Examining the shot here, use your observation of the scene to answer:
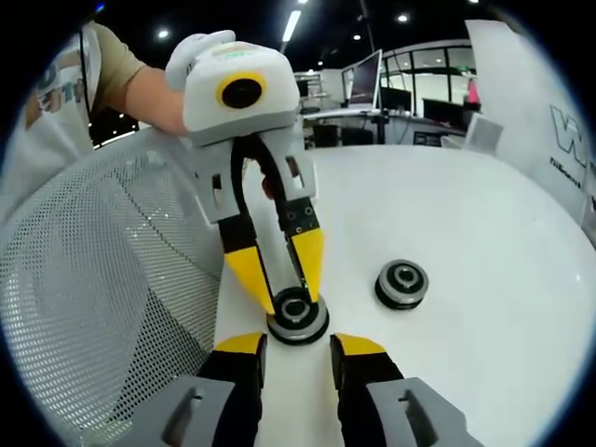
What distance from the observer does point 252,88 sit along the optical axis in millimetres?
84

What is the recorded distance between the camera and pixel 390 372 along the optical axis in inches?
2.39

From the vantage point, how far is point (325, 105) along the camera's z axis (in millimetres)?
3361

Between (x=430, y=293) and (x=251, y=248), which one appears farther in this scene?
(x=430, y=293)

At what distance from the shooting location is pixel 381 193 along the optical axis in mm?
284

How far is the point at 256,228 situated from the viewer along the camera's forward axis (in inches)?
9.55

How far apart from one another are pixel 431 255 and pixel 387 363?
14.7 centimetres

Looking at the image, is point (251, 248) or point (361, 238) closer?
point (251, 248)

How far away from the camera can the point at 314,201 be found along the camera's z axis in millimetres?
281

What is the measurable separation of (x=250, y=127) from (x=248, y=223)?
0.066m

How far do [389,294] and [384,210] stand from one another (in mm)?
146

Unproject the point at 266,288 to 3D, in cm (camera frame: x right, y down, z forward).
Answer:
(-2.0, 3.1, 11.7)

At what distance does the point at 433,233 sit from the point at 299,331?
0.191 metres

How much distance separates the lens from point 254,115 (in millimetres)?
103

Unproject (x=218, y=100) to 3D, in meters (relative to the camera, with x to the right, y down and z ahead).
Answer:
(-0.046, -0.078, 0.084)

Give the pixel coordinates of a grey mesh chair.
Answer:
(103, 308)

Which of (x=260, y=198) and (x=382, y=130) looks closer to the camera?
(x=260, y=198)

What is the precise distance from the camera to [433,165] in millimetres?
395
